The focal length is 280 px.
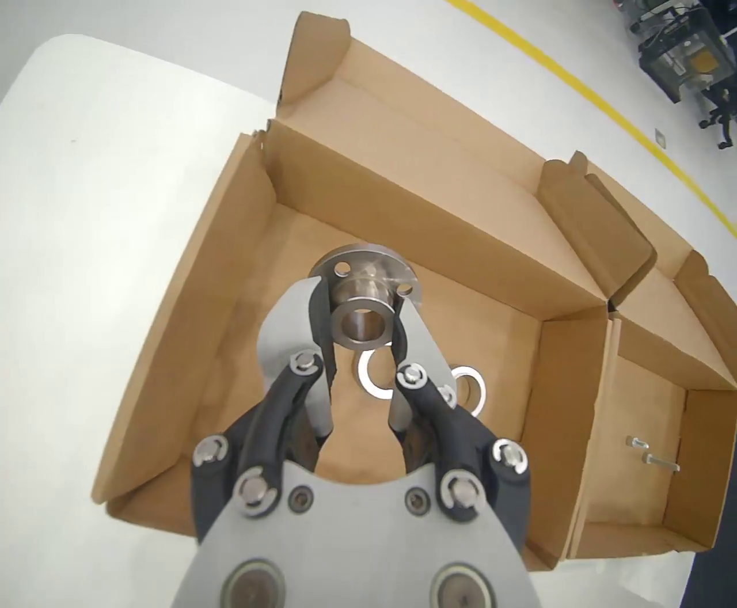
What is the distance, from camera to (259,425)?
0.07m

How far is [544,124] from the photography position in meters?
1.35

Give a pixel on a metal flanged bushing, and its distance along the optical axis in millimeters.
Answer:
(365, 300), 117 millimeters

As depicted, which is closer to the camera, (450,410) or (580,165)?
(450,410)

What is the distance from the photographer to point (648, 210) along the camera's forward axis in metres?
0.38

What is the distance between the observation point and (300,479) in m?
0.06

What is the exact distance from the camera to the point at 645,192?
1583 mm

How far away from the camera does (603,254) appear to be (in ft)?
0.84

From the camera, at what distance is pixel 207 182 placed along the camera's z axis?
8.41 inches

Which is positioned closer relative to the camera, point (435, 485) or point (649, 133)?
point (435, 485)

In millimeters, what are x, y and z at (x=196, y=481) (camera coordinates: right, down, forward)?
(-39, 42, 64)

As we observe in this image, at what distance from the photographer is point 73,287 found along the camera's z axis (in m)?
0.18

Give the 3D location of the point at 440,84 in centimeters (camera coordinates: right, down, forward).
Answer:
(36.2, -100.4, 119.0)

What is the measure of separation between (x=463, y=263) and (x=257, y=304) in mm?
174

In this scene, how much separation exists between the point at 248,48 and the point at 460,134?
1.03 metres

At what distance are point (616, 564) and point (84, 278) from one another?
65.5 cm

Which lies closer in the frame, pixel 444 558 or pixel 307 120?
pixel 444 558

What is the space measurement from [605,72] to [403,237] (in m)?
2.48
